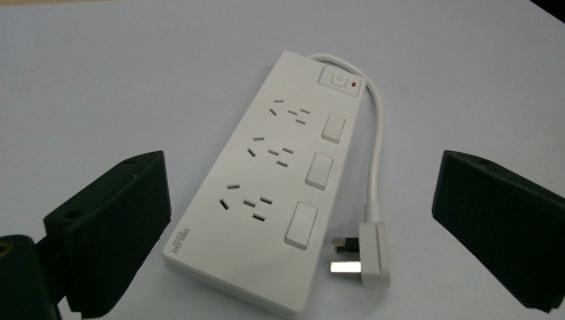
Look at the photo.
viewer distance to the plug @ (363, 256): 16.9 centimeters
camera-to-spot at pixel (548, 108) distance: 32.5 centimeters
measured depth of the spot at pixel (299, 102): 24.1 centimeters
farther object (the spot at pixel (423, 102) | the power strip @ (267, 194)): The spot at pixel (423, 102)
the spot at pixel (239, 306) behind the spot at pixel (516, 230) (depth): 10.0 centimeters
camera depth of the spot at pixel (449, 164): 8.9 centimeters
